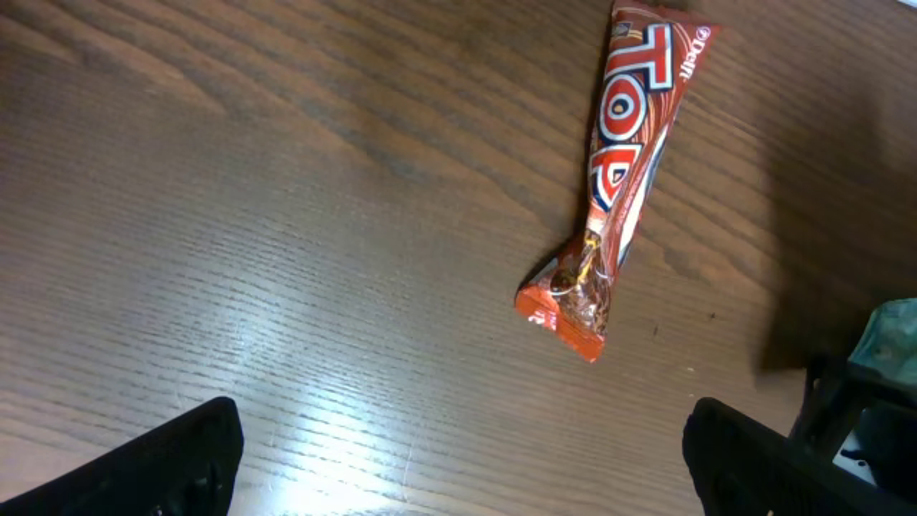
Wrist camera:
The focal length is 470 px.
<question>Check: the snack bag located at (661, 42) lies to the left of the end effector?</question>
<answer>no</answer>
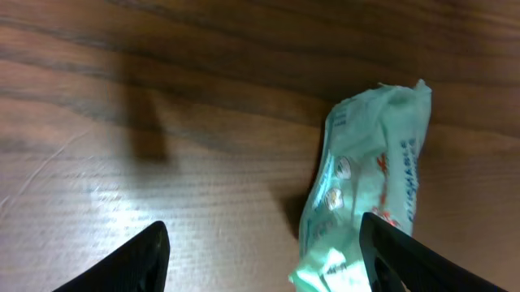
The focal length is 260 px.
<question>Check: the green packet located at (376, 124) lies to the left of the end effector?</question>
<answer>no</answer>
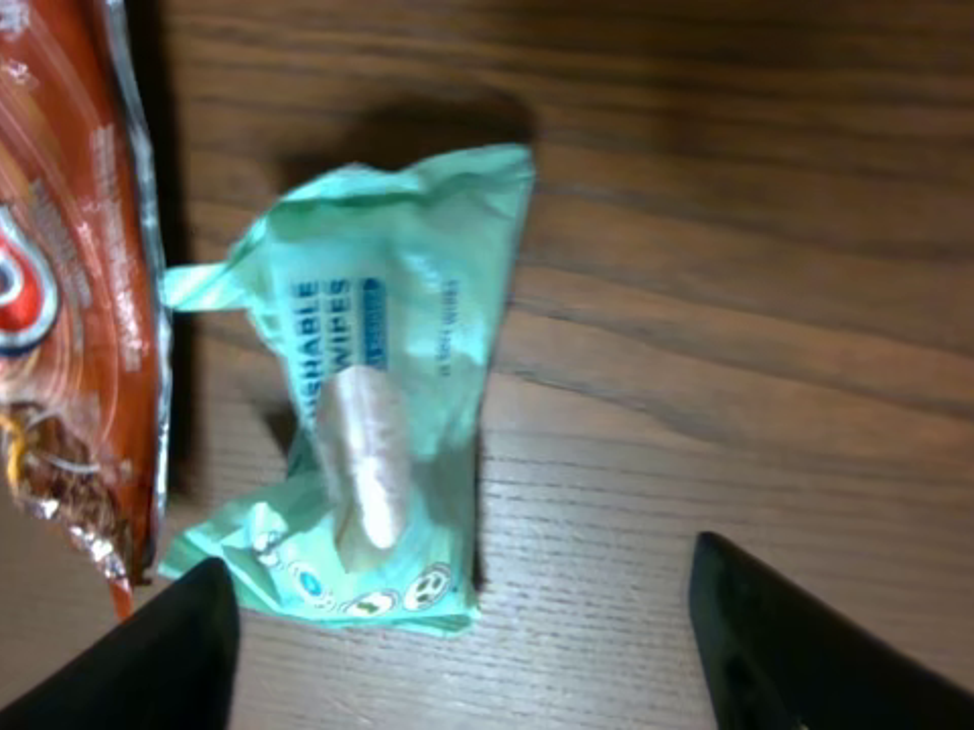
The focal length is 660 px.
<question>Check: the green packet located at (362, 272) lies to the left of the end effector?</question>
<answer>yes</answer>
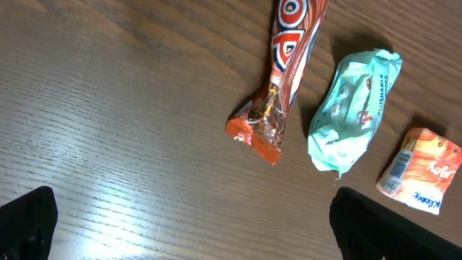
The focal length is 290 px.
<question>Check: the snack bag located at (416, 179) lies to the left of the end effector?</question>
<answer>no</answer>
